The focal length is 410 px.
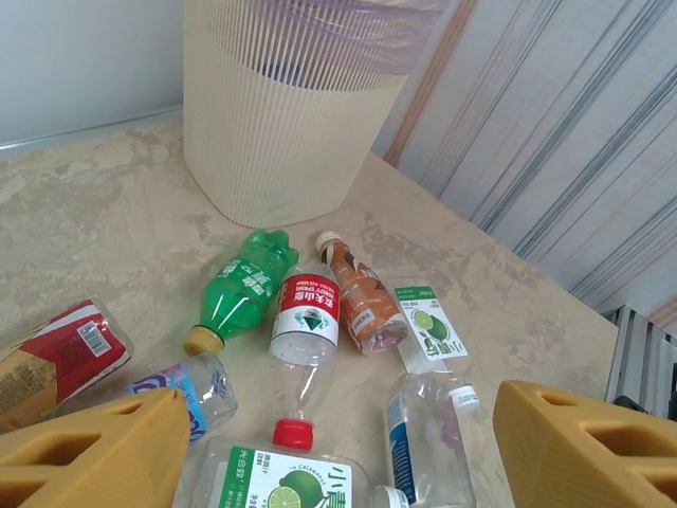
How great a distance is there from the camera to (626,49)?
21.31 inches

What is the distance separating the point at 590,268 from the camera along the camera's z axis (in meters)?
0.679

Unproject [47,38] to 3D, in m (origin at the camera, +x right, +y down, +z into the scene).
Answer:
(-0.365, -0.270, 0.518)

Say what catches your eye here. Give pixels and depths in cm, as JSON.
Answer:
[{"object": "pale pink bin", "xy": [292, 107], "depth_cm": 40.3}, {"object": "lime-labelled bottle", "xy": [286, 481], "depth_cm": 29.4}]

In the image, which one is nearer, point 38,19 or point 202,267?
point 202,267

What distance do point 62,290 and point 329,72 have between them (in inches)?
12.72

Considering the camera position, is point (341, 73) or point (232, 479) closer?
point (232, 479)

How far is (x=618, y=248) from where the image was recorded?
642mm

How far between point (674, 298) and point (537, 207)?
0.240m

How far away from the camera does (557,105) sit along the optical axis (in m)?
0.613

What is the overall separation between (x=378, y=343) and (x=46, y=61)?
1.820ft

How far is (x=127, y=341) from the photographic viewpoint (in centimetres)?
31.8

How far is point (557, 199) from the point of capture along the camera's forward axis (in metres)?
0.666

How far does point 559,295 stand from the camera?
0.631 m

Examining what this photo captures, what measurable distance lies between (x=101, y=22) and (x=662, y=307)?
3.038ft

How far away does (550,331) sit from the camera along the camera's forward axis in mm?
566

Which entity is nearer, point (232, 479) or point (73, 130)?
point (232, 479)

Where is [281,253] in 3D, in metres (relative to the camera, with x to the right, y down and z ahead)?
(-0.055, 0.002, 0.433)
